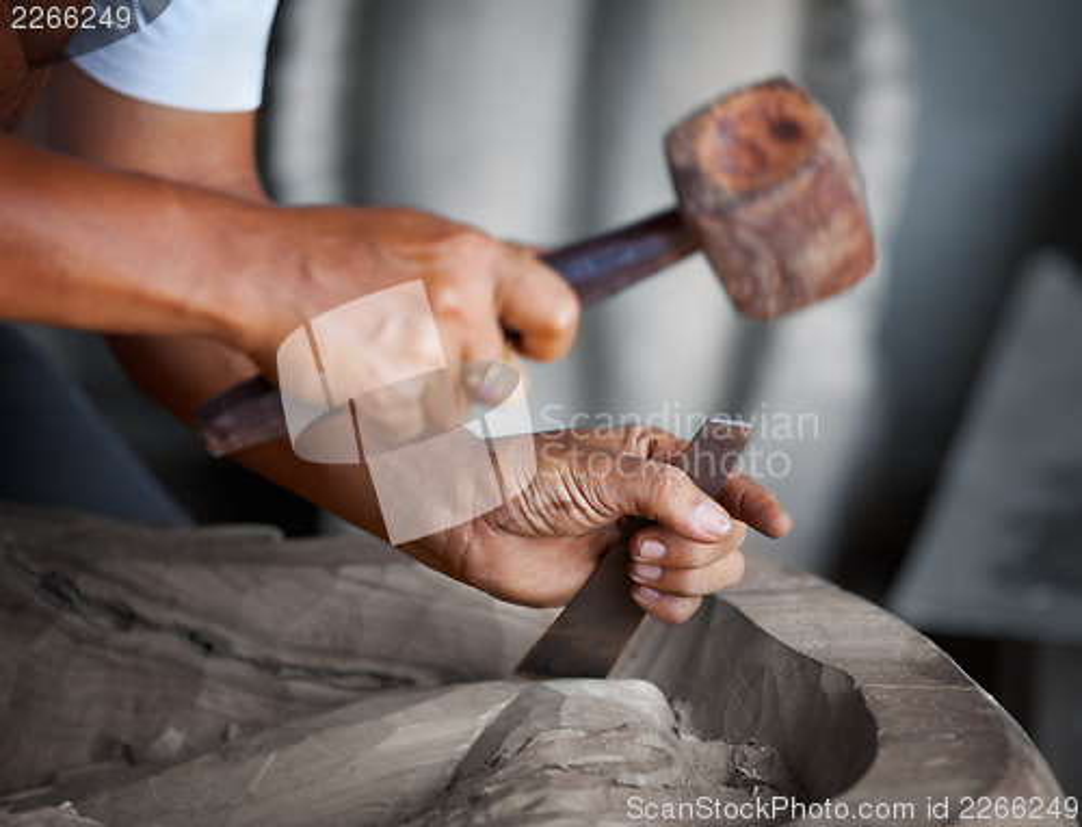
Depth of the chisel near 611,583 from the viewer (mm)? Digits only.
877
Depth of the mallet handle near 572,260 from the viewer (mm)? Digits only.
795
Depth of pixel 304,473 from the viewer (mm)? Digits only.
924
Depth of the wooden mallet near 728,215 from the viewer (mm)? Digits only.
800
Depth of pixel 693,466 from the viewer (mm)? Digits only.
866
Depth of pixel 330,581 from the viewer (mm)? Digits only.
939
